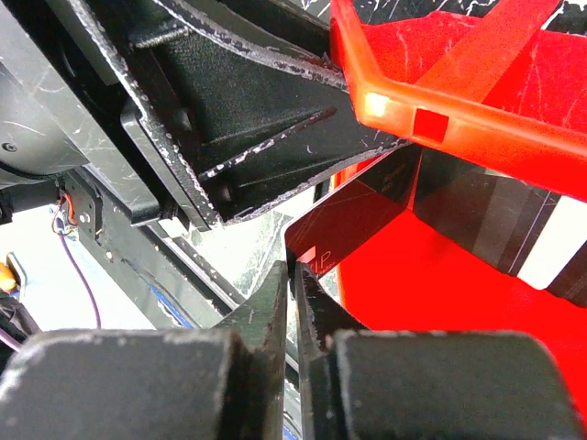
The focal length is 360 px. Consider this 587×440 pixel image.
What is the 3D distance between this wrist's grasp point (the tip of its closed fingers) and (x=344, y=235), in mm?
26

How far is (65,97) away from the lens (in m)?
0.09

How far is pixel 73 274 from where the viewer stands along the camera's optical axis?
558 mm

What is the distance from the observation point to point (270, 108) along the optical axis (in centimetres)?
11.2

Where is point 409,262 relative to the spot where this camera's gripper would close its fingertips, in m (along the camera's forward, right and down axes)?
(0.016, 0.053, -0.002)

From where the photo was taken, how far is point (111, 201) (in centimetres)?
41.2

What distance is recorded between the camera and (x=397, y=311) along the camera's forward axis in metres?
0.15

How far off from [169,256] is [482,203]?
1.026 feet

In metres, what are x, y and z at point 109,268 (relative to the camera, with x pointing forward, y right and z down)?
(0.469, -0.247, 0.058)

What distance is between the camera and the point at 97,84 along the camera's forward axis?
3.69 inches

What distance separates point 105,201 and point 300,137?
375mm

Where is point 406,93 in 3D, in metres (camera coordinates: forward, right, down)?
(0.074, 0.023, -0.027)

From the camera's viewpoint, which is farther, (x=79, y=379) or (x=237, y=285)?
(x=237, y=285)

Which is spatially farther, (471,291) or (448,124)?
(471,291)

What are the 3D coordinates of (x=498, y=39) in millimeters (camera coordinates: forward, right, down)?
(88, 50, -45)

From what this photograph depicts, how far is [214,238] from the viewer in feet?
1.05

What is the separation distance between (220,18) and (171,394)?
85 millimetres

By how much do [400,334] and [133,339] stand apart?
2.6 cm

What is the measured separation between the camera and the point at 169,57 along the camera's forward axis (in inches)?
3.72

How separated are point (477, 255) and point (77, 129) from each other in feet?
0.55

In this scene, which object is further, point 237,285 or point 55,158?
point 237,285

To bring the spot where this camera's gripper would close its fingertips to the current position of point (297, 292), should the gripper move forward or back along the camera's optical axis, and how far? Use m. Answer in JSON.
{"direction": "back", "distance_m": 0.043}

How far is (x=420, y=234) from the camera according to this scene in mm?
178

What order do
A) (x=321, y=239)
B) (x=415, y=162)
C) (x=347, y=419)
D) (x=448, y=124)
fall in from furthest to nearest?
(x=415, y=162), (x=321, y=239), (x=448, y=124), (x=347, y=419)

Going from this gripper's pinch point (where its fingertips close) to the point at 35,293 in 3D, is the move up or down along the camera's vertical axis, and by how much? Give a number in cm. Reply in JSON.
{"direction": "down", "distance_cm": 12.7}

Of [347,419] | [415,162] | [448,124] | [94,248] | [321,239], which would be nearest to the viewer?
[347,419]

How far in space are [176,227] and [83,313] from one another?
58.2 centimetres
